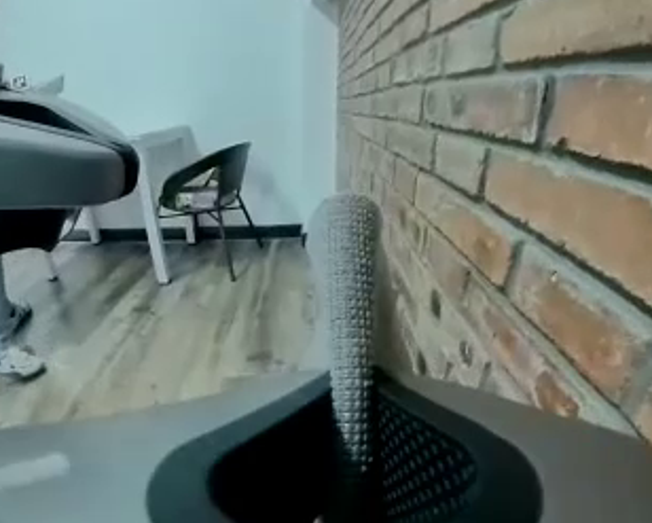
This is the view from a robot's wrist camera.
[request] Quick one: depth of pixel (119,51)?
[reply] The depth is 1.549 m.
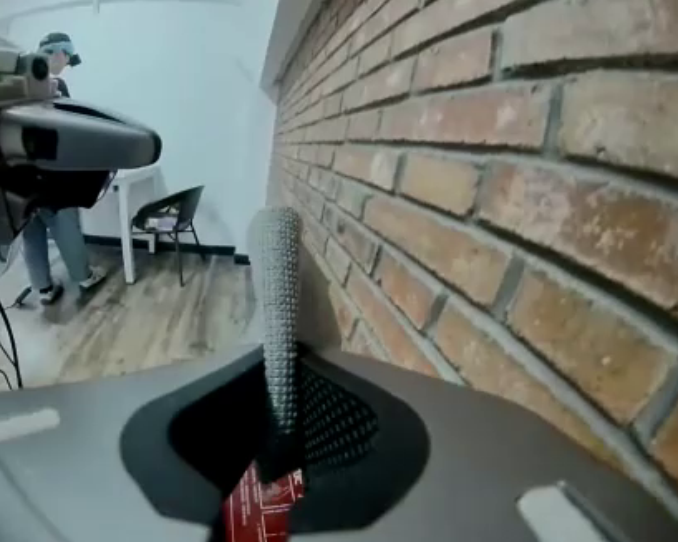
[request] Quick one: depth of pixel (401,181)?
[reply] The depth is 0.288 m.
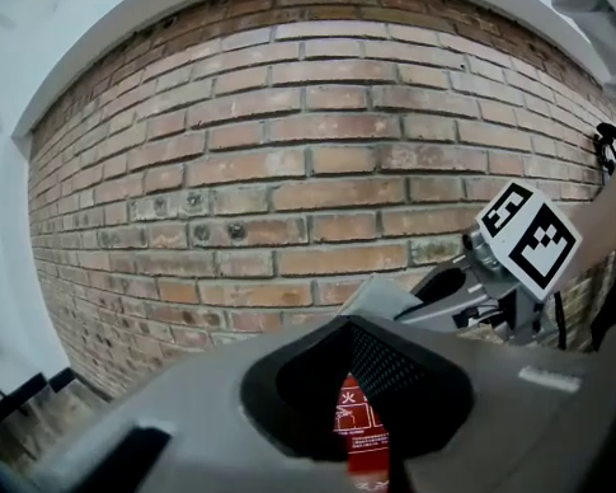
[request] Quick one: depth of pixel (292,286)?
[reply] The depth is 0.357 m.
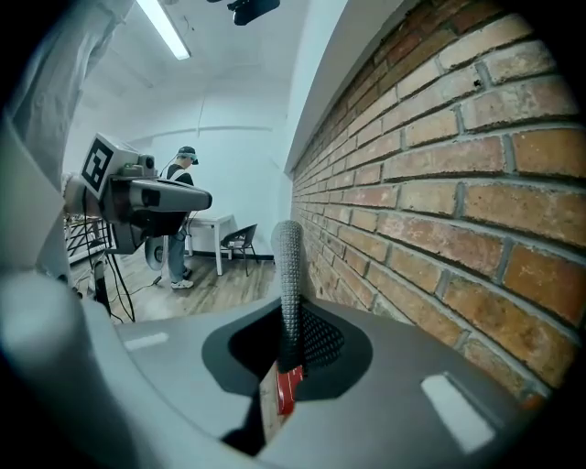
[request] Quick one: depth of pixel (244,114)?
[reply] The depth is 1.775 m.
